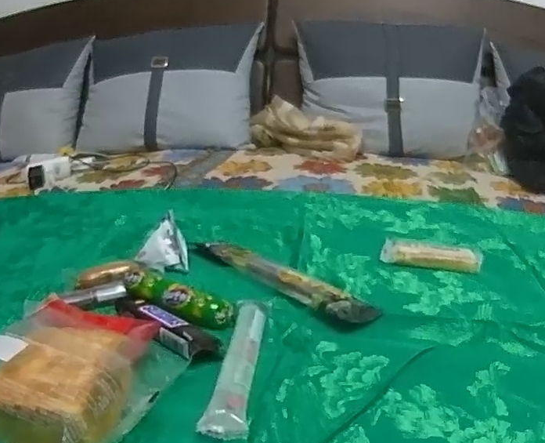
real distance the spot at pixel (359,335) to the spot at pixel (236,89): 1.215 metres.
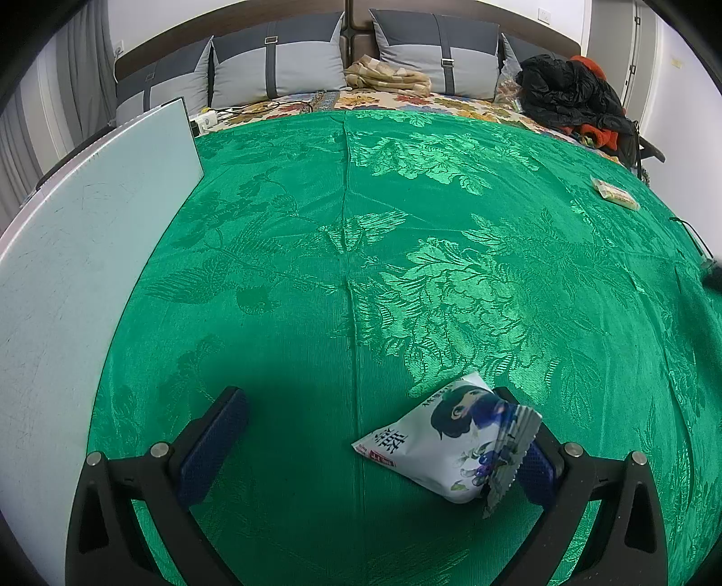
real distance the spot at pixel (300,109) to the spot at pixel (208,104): 0.566 metres.
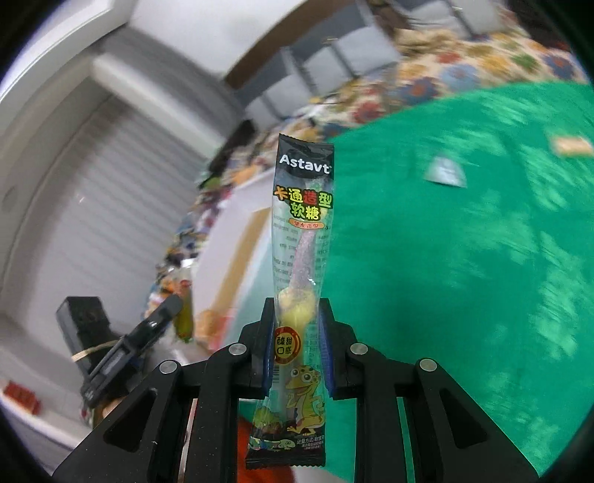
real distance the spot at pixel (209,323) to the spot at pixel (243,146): 1.524 metres.
